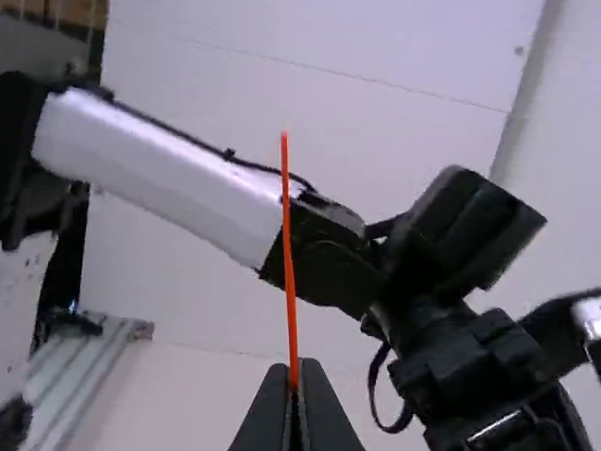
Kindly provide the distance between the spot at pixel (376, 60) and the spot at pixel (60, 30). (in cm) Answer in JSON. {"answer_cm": 216.0}
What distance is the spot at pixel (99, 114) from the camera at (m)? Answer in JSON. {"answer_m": 0.274}
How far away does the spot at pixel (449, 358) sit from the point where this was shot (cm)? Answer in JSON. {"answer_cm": 20.2}
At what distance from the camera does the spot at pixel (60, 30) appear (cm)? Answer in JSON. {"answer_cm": 223.6}
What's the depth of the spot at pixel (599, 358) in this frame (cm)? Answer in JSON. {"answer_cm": 20.2}
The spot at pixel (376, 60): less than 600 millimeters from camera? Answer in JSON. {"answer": false}
